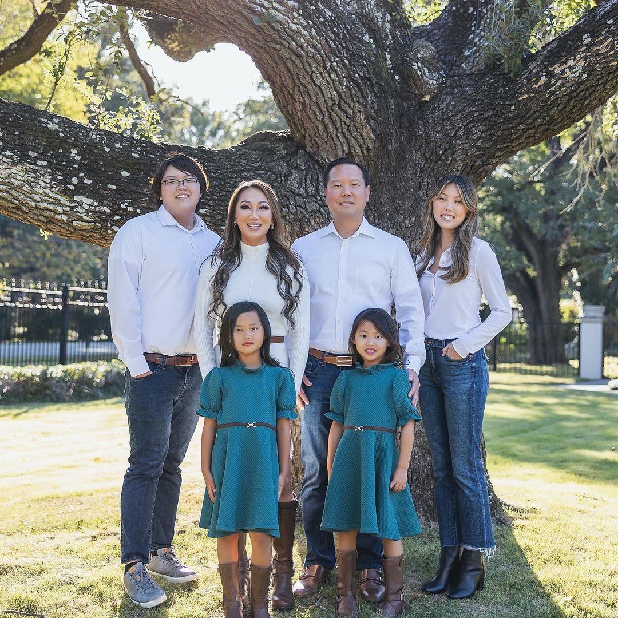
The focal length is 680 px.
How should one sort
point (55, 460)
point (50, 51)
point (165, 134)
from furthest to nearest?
1. point (165, 134)
2. point (55, 460)
3. point (50, 51)

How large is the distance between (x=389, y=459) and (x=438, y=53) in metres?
2.95

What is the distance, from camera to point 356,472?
3.23 m

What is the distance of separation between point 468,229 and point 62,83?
5628 mm

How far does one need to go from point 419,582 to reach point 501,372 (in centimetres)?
1701

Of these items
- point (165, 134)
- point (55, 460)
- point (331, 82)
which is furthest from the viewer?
point (165, 134)

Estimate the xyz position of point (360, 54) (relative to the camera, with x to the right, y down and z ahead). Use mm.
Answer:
(324, -1611, 4266)

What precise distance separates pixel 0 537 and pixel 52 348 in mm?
11781

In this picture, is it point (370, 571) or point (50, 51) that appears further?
point (50, 51)

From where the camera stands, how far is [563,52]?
4.09 metres

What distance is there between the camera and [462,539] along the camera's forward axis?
3.49m

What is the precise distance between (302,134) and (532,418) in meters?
7.84

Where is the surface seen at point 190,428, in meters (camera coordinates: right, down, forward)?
(-0.65, 0.65, 3.68)

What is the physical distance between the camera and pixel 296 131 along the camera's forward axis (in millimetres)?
4457

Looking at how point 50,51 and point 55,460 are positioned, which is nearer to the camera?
point 50,51

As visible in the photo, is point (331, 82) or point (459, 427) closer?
point (459, 427)

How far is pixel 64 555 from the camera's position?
4035 mm

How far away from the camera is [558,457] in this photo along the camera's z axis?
26.0 feet

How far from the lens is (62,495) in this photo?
223 inches

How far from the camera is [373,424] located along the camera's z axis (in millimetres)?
3193

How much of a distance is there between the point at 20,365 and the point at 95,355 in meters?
2.25

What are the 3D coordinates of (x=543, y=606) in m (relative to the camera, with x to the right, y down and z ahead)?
(1.14, 1.45, 3.29)

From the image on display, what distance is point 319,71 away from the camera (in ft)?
13.5
